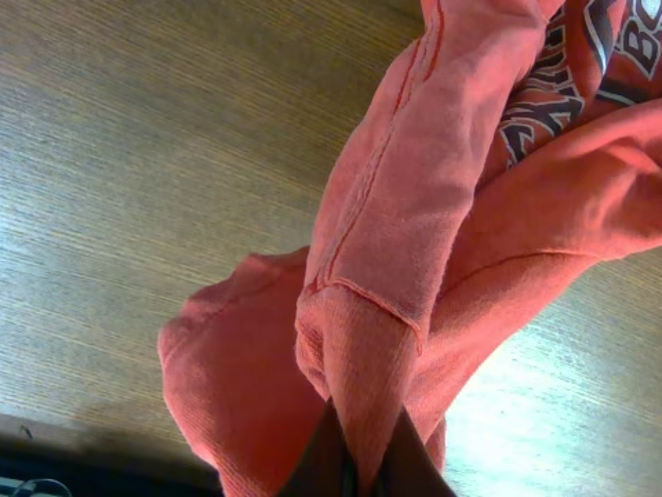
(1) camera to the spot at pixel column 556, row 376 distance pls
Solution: 302mm
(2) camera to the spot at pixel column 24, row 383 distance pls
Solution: 275mm
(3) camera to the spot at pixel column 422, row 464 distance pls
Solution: 61mm
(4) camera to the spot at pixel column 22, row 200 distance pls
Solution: 239mm
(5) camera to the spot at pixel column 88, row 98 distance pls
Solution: 224mm
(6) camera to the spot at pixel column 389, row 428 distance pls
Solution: 71mm
